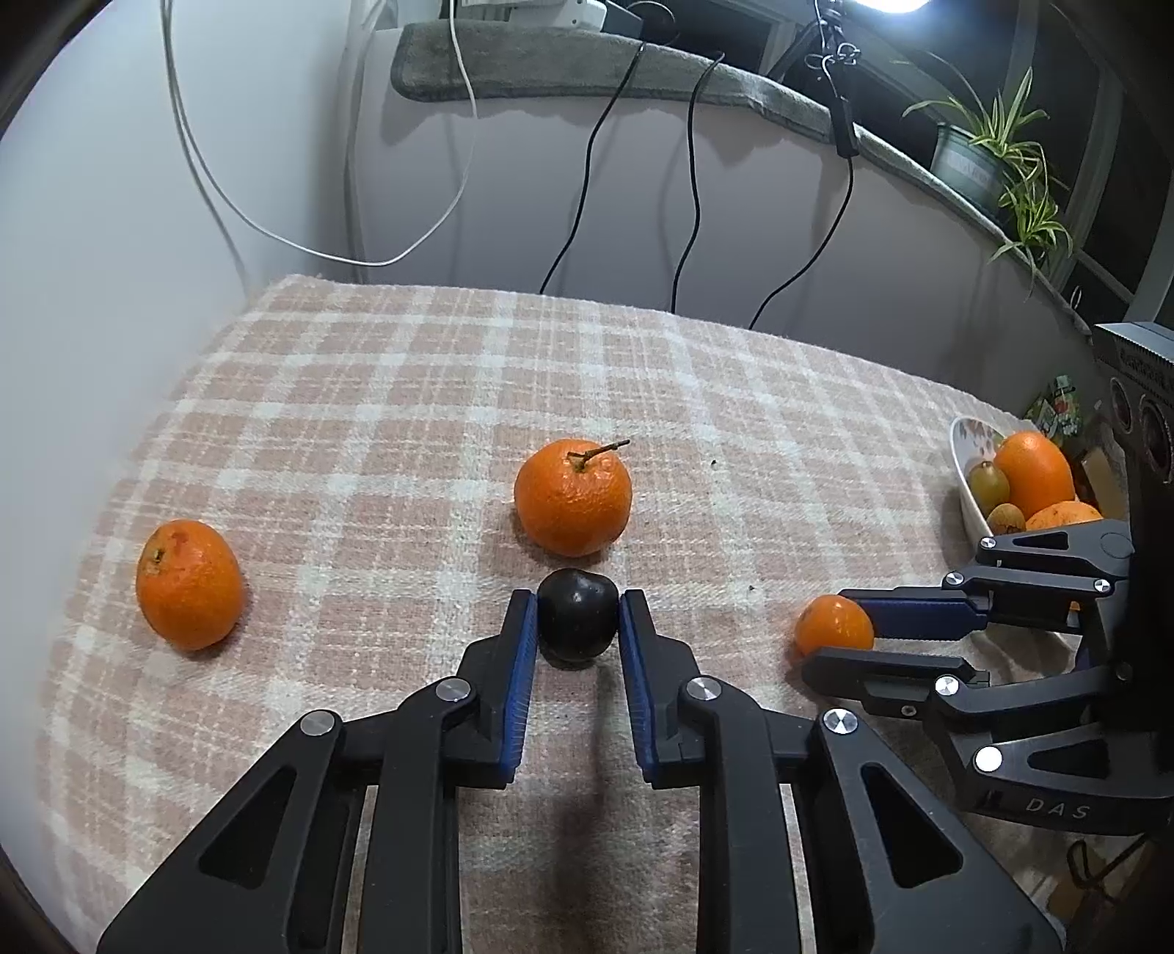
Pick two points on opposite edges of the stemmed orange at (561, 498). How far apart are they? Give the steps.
Real size ≈ 3.7 cm
Endpoints: (513, 498), (632, 498)
Size in the image = 632 − 513 = 119 px
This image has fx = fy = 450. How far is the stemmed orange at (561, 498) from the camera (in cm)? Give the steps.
Distance from the camera = focal length × real size ÷ size in the image = 450 × 3.7 ÷ 119 = 14.0 cm
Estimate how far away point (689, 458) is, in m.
0.186
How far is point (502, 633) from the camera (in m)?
0.100
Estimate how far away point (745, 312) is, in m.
0.467
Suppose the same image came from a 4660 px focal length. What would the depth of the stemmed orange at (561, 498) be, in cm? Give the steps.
Distance from the camera = focal length × real size ÷ size in the image = 4660 × 3.7 ÷ 119 = 144.9 cm
